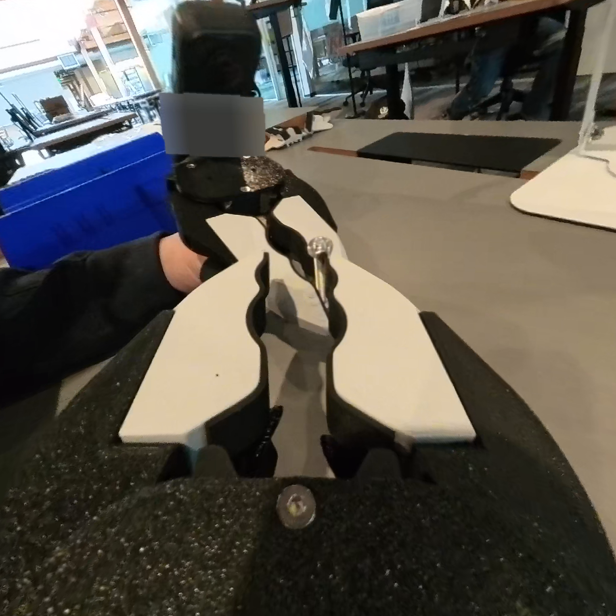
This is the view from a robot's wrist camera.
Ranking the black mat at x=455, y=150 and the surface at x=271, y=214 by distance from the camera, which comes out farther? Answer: The more distant is the black mat at x=455, y=150.
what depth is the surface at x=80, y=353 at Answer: About 9.8in from the camera.
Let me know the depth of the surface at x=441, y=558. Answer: The surface at x=441, y=558 sits about 1.8in away.
